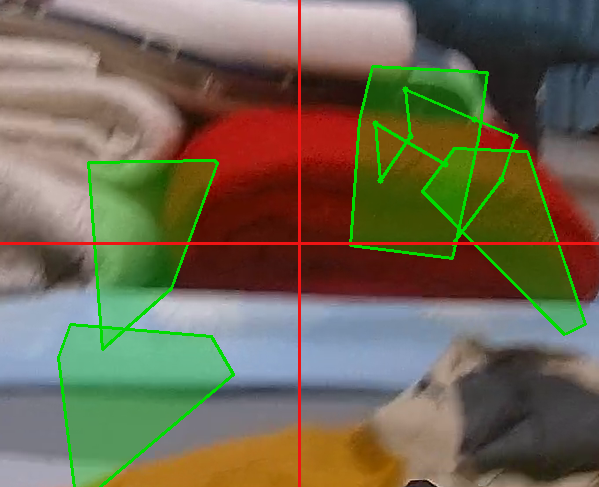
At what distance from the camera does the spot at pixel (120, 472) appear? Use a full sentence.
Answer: From the lens, the spot at pixel (120, 472) is about 46.4 centimeters away.
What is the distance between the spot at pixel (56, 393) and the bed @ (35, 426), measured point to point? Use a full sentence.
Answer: The spot at pixel (56, 393) and the bed @ (35, 426) sit about 6.1 centimeters from each other.
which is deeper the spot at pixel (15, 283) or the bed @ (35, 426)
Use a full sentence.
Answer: Ranking the spot at pixel (15, 283) and the bed @ (35, 426) by depth, the farther comes out as the spot at pixel (15, 283).
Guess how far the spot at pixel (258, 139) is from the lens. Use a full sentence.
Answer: Measured from the camera, the spot at pixel (258, 139) is 75.1 centimeters away.
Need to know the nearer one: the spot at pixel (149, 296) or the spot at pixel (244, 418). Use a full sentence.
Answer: Out of the spot at pixel (149, 296) and the spot at pixel (244, 418), closest to the camera is the spot at pixel (244, 418).
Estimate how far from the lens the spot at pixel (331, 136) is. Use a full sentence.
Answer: Along the camera's viewing axis, the spot at pixel (331, 136) is 74.2 centimeters out.
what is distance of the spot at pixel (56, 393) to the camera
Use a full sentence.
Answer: The z-distance from the camera to the spot at pixel (56, 393) is 61.2 centimeters.
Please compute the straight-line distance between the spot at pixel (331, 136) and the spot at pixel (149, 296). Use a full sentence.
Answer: The vector from the spot at pixel (331, 136) to the spot at pixel (149, 296) has a length of 27.4 centimeters.
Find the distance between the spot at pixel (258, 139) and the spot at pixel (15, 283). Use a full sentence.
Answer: The actual distance between the spot at pixel (258, 139) and the spot at pixel (15, 283) is close to 33.8 centimeters.
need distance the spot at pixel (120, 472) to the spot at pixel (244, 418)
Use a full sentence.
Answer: The straight-line distance between the spot at pixel (120, 472) and the spot at pixel (244, 418) is 15.4 centimeters.
